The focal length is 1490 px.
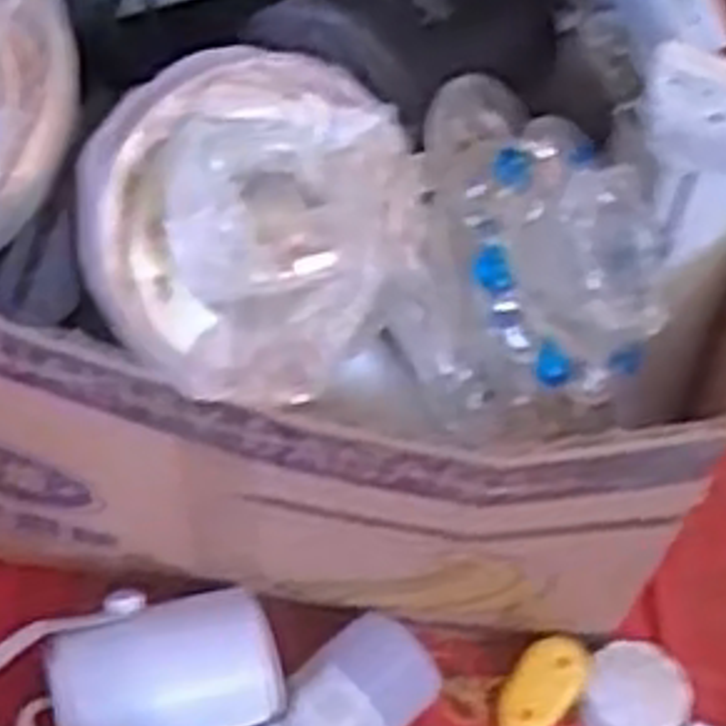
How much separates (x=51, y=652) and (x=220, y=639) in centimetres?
8.9

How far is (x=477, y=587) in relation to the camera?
0.773 meters

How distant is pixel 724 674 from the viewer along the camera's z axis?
866mm

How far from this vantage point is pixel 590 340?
2.046ft

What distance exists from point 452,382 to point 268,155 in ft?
0.390

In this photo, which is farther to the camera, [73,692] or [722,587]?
[722,587]

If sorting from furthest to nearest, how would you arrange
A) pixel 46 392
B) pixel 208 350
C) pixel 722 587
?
pixel 722 587 > pixel 46 392 > pixel 208 350

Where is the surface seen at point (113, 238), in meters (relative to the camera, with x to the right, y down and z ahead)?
(-0.096, -0.048, 0.568)

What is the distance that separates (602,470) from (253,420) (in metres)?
0.148

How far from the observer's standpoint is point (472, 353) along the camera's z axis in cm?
62.4

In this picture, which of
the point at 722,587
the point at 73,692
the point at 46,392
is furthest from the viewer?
the point at 722,587

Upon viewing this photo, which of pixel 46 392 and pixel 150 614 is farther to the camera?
pixel 150 614

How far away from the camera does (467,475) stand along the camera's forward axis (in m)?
0.629

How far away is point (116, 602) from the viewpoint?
778 mm

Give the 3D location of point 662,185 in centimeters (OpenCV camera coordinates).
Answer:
(13.0, -7.8, 65.8)

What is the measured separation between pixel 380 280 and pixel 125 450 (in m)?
0.148

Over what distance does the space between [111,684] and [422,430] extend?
0.255m

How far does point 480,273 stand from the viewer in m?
0.601

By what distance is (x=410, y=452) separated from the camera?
24.53 inches

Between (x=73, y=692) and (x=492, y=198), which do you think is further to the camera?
(x=73, y=692)

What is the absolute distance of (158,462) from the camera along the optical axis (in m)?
0.683

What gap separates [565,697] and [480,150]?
0.334 metres

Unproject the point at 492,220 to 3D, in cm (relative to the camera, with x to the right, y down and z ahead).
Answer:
(5.3, -5.8, 61.4)
